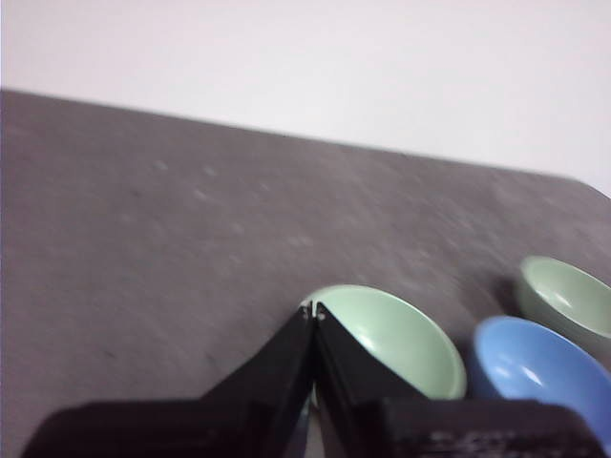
Q: Based on this photo, what's the distance between the point at (224, 260) and the point at (473, 51)? In millimetres, please. Leave out the unit.
A: 676
Q: Estimate how far from the lens the point at (224, 260) is. In millimetres, please. Leave out the unit.
A: 471
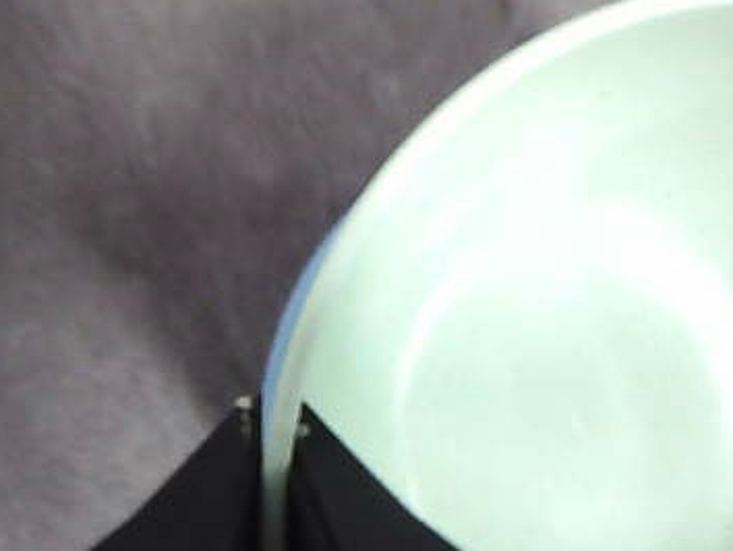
Q: Based on this photo, what's the distance between the point at (270, 475) and the point at (48, 305)? In millimetres, please. Leave out the unit.
A: 136
Q: Estimate how far from the lens the point at (497, 166) is. In millimetres, please. Leave out the unit.
A: 162
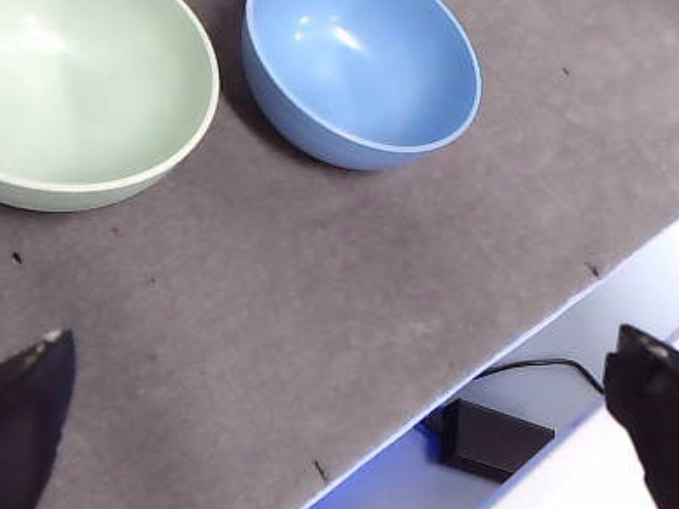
Q: Based on this photo, what's the distance between the point at (189, 399) and the point at (412, 499)? In millimetres, please. Leave out the unit.
A: 1016
Q: Estimate how far from the lens the point at (616, 62) is. In millimetres, please. Leave out the unit.
A: 605
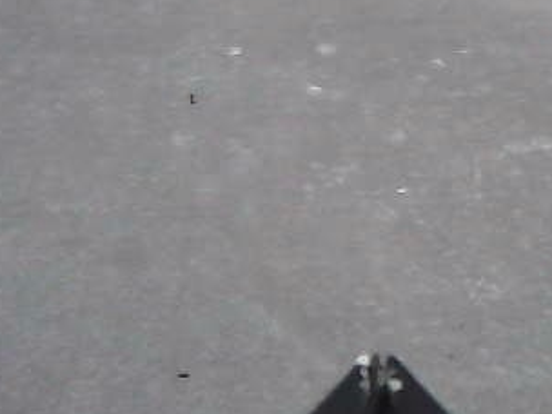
Q: Based on this photo, what's the distance between the point at (129, 60) and the point at (255, 267)? In millimetres, please. Leave out the unit.
A: 257
Q: Estimate how far from the lens the point at (358, 229) is. In millimetres, please. Leave out the unit.
A: 396
